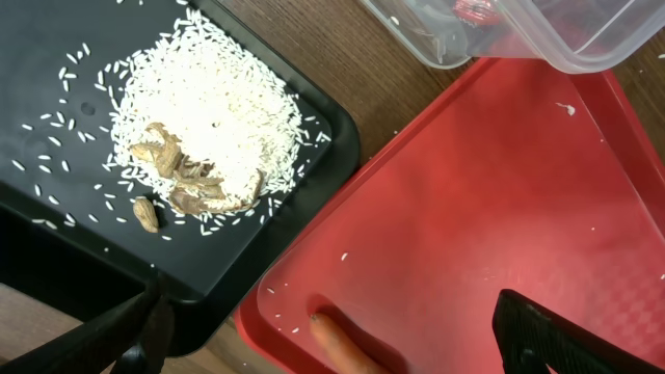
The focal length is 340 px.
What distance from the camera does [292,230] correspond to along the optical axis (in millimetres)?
209

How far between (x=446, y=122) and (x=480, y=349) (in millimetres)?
202

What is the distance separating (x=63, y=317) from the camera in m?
0.238

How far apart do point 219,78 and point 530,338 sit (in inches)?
7.41

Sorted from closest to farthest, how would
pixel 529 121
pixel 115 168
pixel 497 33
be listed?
1. pixel 497 33
2. pixel 115 168
3. pixel 529 121

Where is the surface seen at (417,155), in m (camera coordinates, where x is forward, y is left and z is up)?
(0.227, -0.057, 0.022)

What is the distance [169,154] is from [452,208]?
190 millimetres

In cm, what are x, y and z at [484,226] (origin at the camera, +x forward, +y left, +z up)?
(25.1, -11.3, -2.9)

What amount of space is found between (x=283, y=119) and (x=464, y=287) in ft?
0.625

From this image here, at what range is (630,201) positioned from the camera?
10.23 inches

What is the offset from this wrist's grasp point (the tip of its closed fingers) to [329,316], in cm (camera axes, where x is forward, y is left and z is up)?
(16.2, 0.1, -6.4)

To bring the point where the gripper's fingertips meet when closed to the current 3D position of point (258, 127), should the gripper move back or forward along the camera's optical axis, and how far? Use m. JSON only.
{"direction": "forward", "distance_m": 0.105}

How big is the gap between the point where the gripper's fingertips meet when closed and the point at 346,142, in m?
0.125

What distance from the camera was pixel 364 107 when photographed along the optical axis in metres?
0.216

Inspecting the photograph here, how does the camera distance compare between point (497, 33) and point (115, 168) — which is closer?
point (497, 33)

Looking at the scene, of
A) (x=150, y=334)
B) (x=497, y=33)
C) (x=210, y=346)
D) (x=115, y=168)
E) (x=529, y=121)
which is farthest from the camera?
(x=210, y=346)

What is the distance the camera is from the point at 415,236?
24.6 cm

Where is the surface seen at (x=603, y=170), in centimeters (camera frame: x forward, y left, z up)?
(24.9, -20.2, 1.3)

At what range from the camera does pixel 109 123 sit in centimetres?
19.7

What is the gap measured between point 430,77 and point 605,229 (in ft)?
0.632

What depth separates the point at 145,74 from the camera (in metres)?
0.190

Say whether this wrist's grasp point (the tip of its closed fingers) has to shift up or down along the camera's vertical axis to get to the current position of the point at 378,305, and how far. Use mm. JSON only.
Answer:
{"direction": "down", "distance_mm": 58}

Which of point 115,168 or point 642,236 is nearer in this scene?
point 115,168

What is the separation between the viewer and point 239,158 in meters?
0.201

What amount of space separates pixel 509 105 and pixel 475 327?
7.14 inches

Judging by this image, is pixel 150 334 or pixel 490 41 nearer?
pixel 150 334

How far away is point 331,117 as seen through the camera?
0.211 metres
